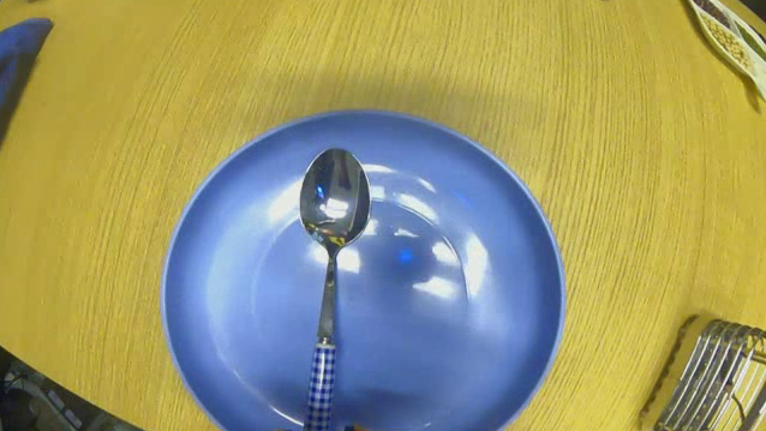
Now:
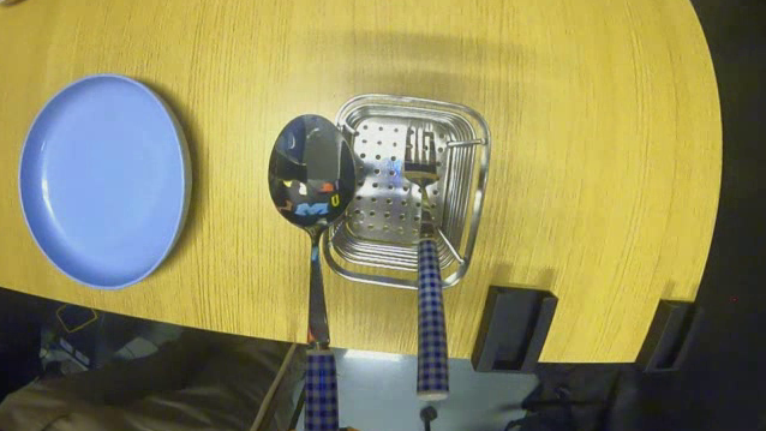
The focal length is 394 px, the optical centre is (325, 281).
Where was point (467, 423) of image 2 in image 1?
out of view
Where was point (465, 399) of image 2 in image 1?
out of view
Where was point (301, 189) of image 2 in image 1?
moved
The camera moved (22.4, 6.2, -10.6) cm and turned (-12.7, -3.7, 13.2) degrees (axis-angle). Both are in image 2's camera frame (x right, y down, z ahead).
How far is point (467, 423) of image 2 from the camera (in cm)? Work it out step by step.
Same point in image 1: out of view, so can't triangulate
Depth ≈ 114.5 cm
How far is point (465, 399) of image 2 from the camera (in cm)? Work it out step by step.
Same point in image 1: out of view, so can't triangulate
Depth ≈ 112.1 cm
